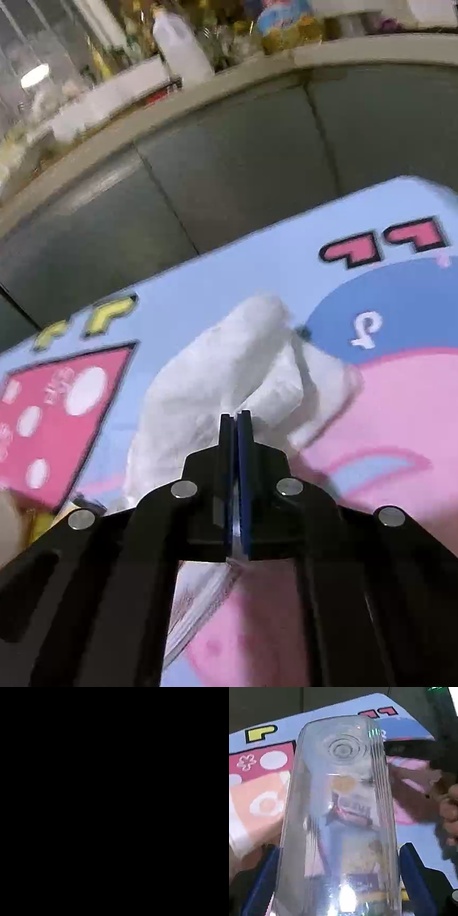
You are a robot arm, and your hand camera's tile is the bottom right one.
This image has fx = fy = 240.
- depth offset the spot at [396, 819] relative to the orange paper cup at [255, 810]: 3.7 inches
- depth of the spot at [442, 806]: 9.6 inches
- the spot at [234, 718] range from camera: 28.9 inches
- the spot at [393, 780] depth value: 13.6 inches
- less depth (the spot at [266, 873] vs the spot at [248, 714]): the spot at [266, 873]
- direct distance the spot at [393, 780]–the orange paper cup at [255, 810]: 8.1 inches
- the spot at [301, 786] distance from lens: 5.1 inches
